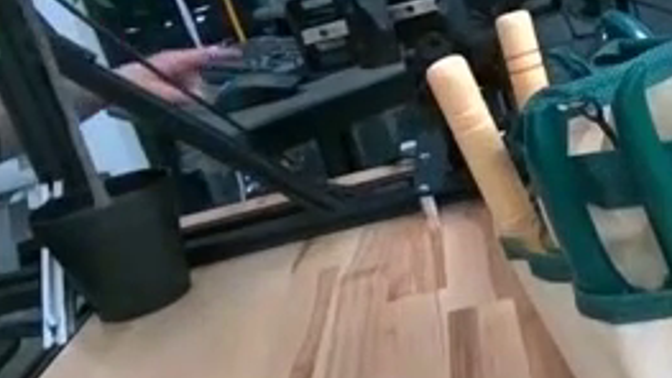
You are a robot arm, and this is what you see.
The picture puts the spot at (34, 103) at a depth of 70.2 cm.
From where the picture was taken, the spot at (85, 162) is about 69.7 cm away.
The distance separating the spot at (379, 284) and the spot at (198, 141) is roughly 23.5 cm.
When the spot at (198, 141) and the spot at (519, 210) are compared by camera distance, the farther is the spot at (198, 141).
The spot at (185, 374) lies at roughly 54.2 cm from the camera.
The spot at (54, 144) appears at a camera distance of 71.8 cm.
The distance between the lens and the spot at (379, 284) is 58.6 cm.
